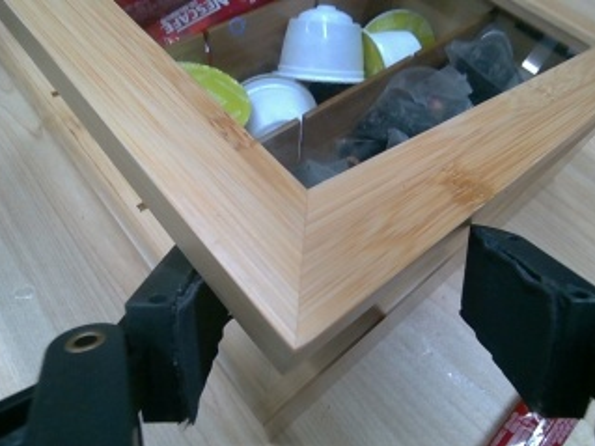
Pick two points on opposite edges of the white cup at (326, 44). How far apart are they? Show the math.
Actual size ≈ 3.9 cm
Edge pixels: (284, 44), (360, 44)
Size in pixels = 360 - 284 = 76 px
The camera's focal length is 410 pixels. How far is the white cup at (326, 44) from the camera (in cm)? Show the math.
Distance = focal length · actual size / size in pixels = 410 · 3.9 / 76 = 21.0 cm
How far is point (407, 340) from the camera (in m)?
0.195
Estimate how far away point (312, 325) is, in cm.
6.8
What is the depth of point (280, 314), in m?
0.068
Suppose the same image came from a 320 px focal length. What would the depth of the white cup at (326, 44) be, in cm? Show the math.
Distance = focal length · actual size / size in pixels = 320 · 3.9 / 76 = 16.4 cm
